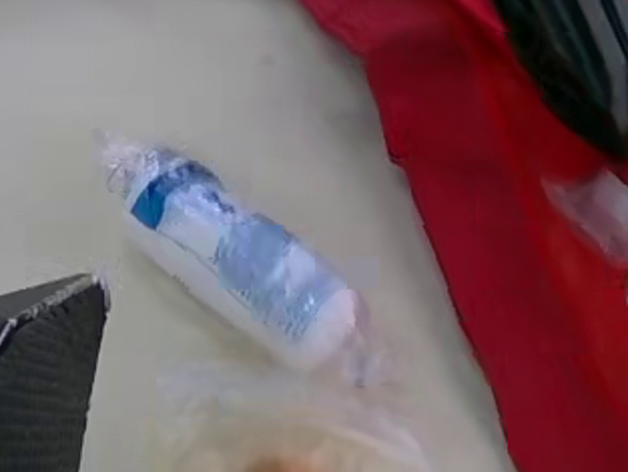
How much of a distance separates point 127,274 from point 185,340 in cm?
2.4

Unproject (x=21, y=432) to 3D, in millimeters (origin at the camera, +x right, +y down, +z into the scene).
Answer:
(-28, 19, 72)

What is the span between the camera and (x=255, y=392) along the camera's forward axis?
195 millimetres

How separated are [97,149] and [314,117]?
6.9 centimetres

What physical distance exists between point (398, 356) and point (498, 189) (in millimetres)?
64

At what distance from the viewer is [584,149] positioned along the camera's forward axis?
0.247m

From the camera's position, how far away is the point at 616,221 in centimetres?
23.2

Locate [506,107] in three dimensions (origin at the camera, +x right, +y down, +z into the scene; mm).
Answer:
(60, -40, 249)

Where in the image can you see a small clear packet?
(604, 207)

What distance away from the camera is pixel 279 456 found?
0.611ft

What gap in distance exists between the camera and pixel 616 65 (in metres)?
0.231

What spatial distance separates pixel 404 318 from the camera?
0.715 ft

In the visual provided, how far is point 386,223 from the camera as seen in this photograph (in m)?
0.233

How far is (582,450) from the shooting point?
0.202m

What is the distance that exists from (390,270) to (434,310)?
0.055 feet
